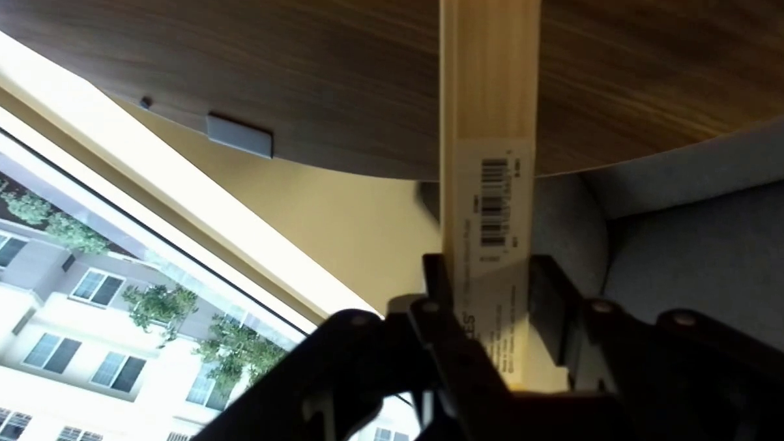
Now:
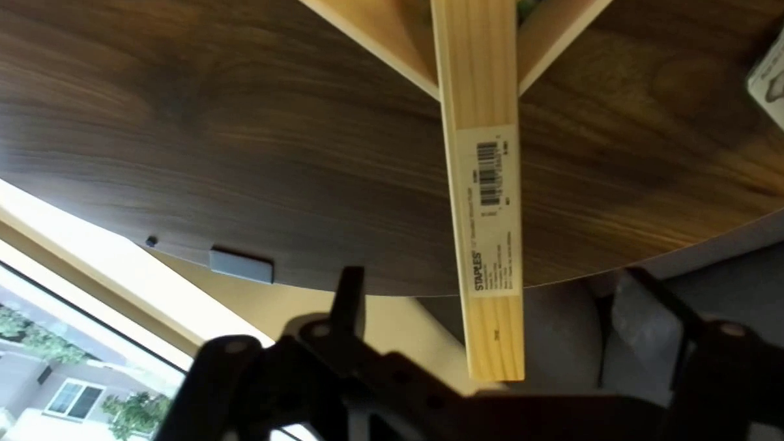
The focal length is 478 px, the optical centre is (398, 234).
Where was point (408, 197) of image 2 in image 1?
[419, 61]
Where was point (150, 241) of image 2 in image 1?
[145, 102]
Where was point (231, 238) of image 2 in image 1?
[229, 103]
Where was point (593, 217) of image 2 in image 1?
[621, 95]
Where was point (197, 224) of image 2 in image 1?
[193, 84]
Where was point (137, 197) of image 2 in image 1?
[129, 48]
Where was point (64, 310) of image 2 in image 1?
[73, 188]
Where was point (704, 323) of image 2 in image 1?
on the gripper
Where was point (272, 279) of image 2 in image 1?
[271, 152]
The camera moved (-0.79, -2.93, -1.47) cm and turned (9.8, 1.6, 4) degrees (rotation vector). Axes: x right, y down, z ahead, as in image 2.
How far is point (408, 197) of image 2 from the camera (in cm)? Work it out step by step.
Match in image 1: (419, 61)
Lens distortion: small
Without the rotation = (419, 61) rotated by (-9.8, -1.6, -4) degrees = (396, 148)
Parallax in y = 148 - 197 = -49 px
Pixels from centre = 148 - 234 = -86 px
Depth = (focal length * move down - pixels from centre * move ahead) / parallax = (478 * (-2.93) - (-86) * (-1.47)) / (-49) = (-1400.54 - 126.42) / (-49) = -1526.96 / (-49) = 31.2 cm
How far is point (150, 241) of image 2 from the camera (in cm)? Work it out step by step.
Match in image 1: (145, 102)
Lens distortion: small
Without the rotation = (145, 102) rotated by (-9.8, -1.6, -4) degrees = (130, 203)
Parallax in y = 203 - 241 = -38 px
Pixels from centre = 203 - 234 = -31 px
Depth = (focal length * move down - pixels from centre * move ahead) / parallax = (478 * (-2.93) - (-31) * (-1.47)) / (-38) = (-1400.54 - 45.57) / (-38) = -1446.11 / (-38) = 38.1 cm
